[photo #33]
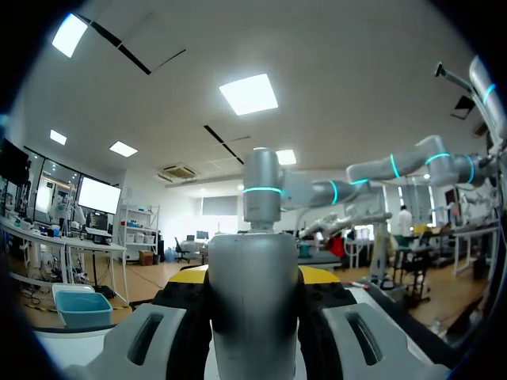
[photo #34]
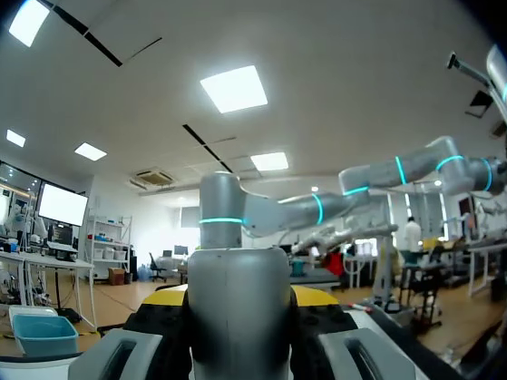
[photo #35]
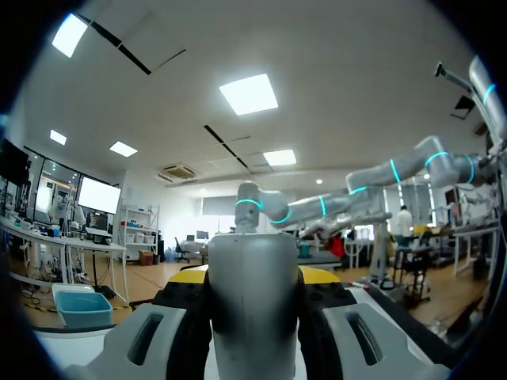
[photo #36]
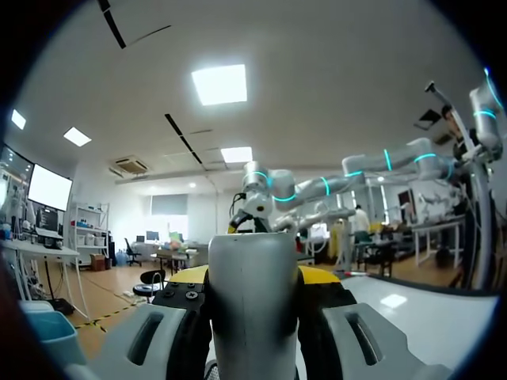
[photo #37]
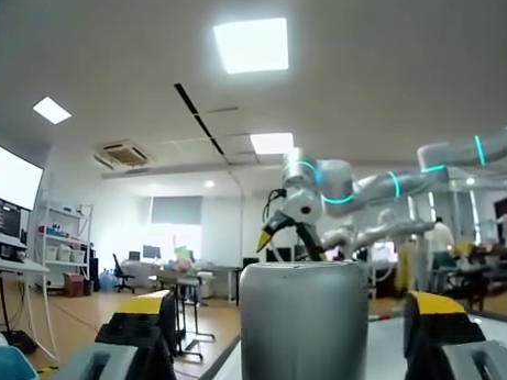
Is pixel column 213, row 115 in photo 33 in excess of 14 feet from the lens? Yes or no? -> no
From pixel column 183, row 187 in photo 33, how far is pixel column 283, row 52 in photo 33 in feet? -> 15 feet
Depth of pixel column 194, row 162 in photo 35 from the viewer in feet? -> 12 feet
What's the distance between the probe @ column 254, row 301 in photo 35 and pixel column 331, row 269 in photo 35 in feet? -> 5 feet
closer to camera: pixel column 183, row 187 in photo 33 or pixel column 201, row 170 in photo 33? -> pixel column 201, row 170 in photo 33
